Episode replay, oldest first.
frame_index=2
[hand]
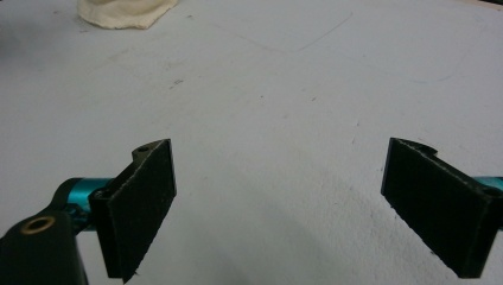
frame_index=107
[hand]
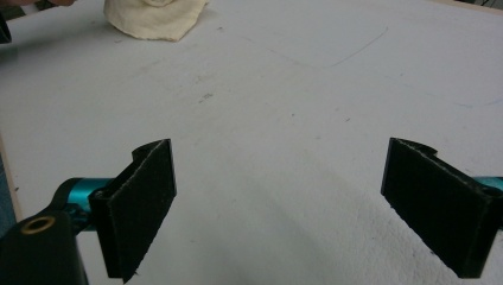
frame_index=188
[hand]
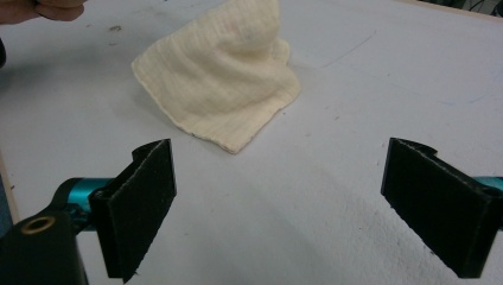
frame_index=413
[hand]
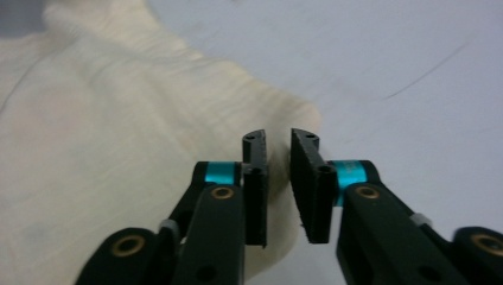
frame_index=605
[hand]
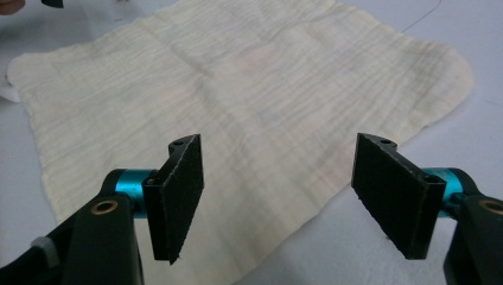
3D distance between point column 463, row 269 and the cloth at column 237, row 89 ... 0.17 meters.
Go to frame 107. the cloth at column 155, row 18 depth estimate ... 0.33 meters.
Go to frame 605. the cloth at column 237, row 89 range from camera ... 0.21 meters.
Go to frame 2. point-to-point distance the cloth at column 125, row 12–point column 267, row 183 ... 0.30 meters.
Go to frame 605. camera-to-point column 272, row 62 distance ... 0.22 meters.
